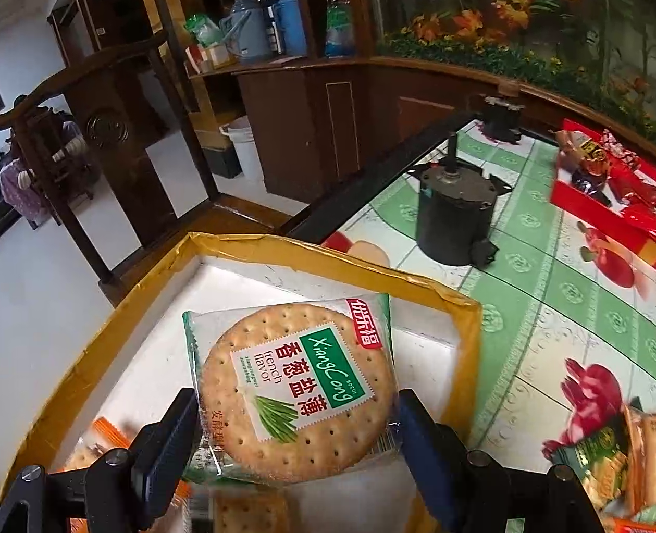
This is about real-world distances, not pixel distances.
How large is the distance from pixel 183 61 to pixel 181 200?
3.014ft

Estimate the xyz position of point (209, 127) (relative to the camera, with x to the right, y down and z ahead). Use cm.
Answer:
(-72.3, -90.5, 180.4)

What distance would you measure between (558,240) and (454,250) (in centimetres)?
12.8

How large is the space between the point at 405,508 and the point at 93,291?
6.045ft

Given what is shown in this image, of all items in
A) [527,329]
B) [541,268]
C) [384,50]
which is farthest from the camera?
[384,50]

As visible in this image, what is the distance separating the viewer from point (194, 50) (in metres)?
1.372

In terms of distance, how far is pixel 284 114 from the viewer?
132.2 centimetres

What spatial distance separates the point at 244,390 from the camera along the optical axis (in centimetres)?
10.5

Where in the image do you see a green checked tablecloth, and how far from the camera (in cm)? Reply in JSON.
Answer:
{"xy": [560, 282], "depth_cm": 20.7}

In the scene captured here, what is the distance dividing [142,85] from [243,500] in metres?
3.921

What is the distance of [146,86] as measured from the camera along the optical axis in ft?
8.973

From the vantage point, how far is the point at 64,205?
0.516m

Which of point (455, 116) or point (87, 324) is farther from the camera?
point (87, 324)

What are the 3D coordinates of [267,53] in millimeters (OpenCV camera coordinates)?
(-254, -1040, 1275)

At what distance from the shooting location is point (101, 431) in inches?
4.65

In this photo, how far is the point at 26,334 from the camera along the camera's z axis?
48.51 inches

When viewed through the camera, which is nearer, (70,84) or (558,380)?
(558,380)

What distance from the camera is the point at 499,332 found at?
0.183 m
